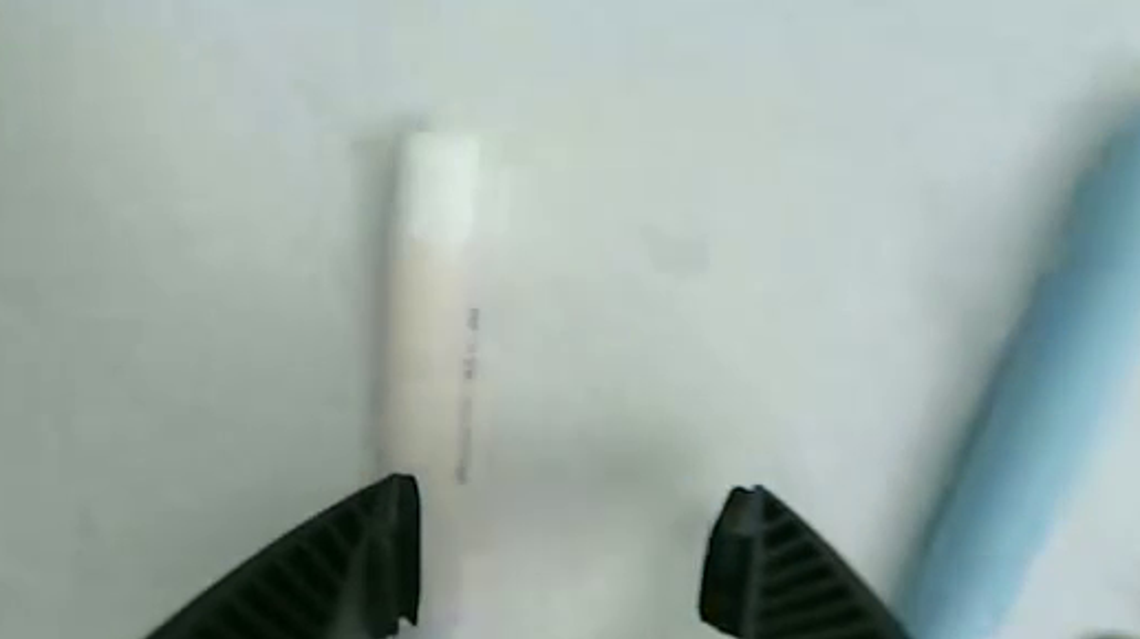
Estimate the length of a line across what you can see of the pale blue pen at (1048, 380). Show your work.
Physical size ≈ 1.7 cm
Edges: (999, 359), (1112, 409)
Size in pixels = √((1112 − 999)² + (409 − 359)²) = 124 px
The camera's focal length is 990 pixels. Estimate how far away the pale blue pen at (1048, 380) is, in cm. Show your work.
Depth = focal length × physical size ÷ size in pixels = 990 × 1.7 ÷ 124 = 13.6 cm
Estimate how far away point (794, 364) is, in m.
0.146
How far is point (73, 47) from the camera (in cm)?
15.1
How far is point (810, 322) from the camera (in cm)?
14.4
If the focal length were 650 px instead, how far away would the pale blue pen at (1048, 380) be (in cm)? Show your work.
Depth = focal length × physical size ÷ size in pixels = 650 × 1.7 ÷ 124 = 8.9 cm
